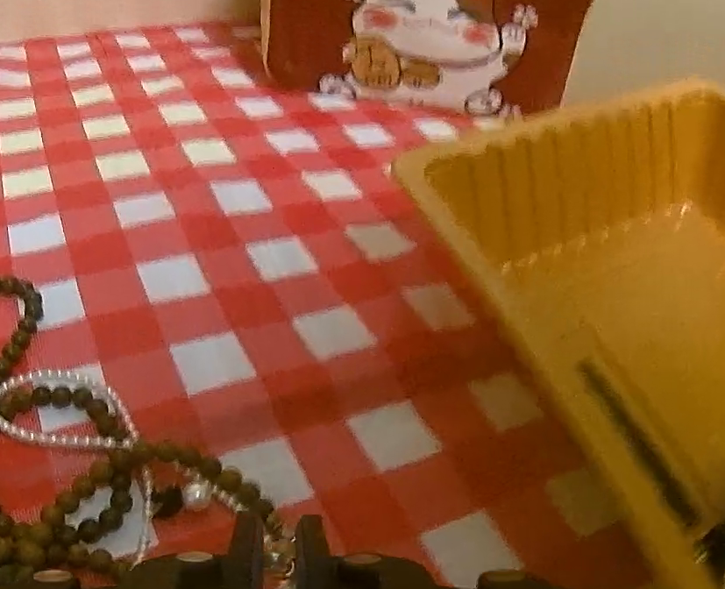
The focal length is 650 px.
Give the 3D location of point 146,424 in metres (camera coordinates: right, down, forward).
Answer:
(-0.075, 0.045, 0.215)

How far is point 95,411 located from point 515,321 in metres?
0.146

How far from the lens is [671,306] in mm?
293

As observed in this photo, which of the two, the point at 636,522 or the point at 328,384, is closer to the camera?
the point at 636,522

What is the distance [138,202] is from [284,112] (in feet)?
0.475

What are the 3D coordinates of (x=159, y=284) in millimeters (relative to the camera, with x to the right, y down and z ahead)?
(-87, -5, 273)

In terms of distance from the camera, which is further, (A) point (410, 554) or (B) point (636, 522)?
(A) point (410, 554)

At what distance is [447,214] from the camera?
25.1 centimetres

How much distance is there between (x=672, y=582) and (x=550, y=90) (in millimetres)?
401

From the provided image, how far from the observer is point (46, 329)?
241 mm

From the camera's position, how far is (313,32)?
1.416ft

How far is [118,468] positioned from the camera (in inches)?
7.68

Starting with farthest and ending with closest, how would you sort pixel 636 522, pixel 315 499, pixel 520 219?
pixel 520 219 > pixel 315 499 > pixel 636 522

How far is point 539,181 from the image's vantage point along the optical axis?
303 millimetres

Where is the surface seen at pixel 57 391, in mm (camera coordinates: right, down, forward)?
(-108, 33, 211)

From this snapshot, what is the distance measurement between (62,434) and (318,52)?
33.1cm

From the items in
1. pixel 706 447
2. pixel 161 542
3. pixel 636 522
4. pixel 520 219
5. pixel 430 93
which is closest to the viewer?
pixel 636 522

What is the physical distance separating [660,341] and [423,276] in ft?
0.383

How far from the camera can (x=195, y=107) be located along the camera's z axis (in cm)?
41.4

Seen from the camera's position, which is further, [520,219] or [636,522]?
[520,219]

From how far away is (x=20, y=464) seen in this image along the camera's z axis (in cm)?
19.1

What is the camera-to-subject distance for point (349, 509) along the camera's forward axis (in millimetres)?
207
